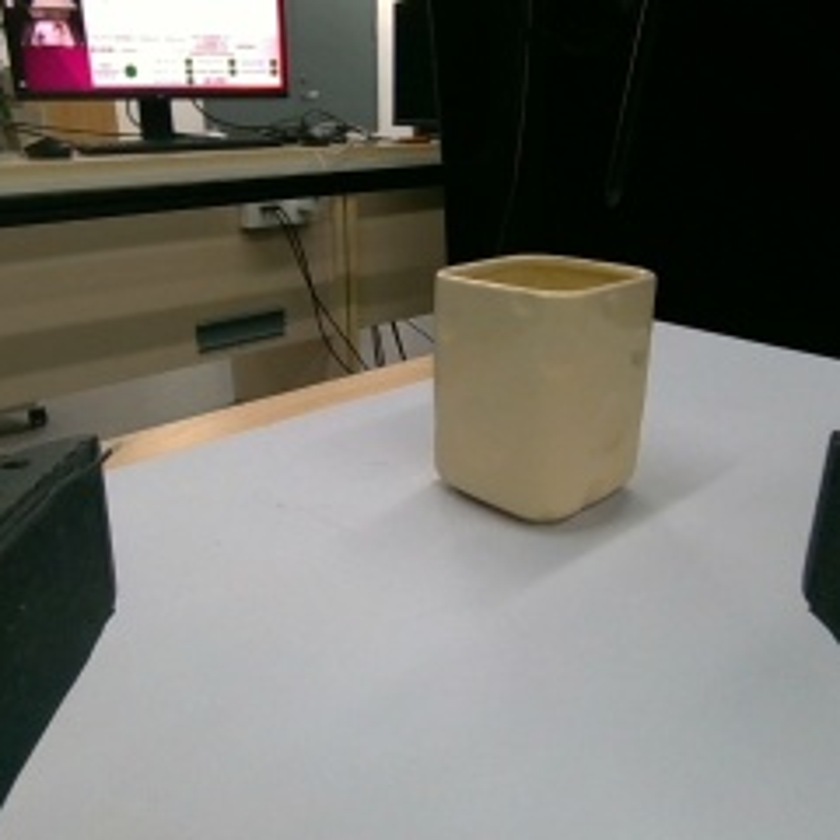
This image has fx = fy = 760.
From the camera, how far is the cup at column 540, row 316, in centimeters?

31.1

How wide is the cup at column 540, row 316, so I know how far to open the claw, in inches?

3.8

